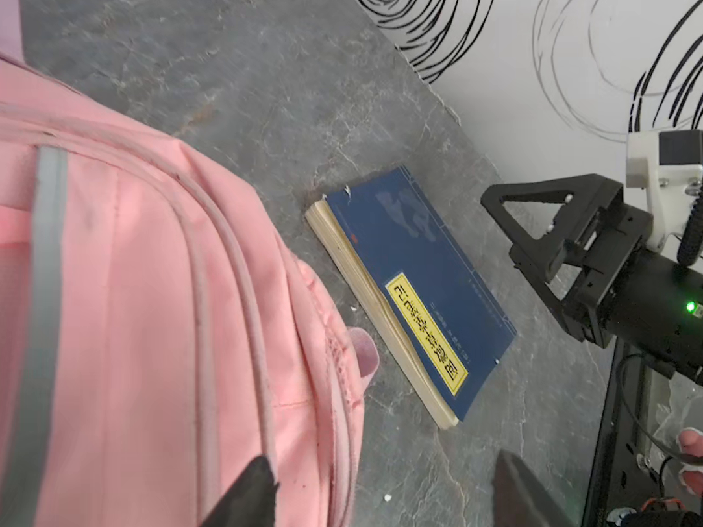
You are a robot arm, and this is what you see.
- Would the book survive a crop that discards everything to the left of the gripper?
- Yes
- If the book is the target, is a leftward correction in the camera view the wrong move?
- Yes
